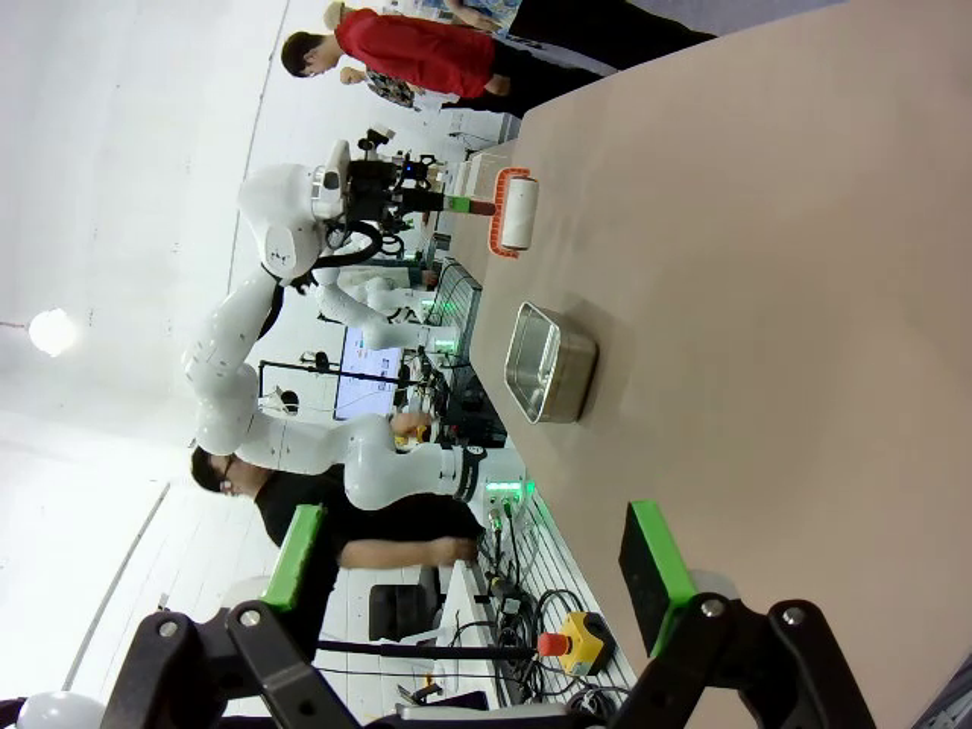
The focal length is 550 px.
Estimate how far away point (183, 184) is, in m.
3.296
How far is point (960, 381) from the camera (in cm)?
21.4
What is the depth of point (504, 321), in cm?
105.6
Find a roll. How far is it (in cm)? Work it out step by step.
Pixel: (524, 189)
Opposite edges: (513, 248), (525, 176)
Size in the image = √((525 - 513)² + (248 - 176)²) = 73 px
Actual size ≈ 10.8 cm
Depth = focal length · actual size / size in the image = 550 · 10.8 / 73 = 81.4 cm
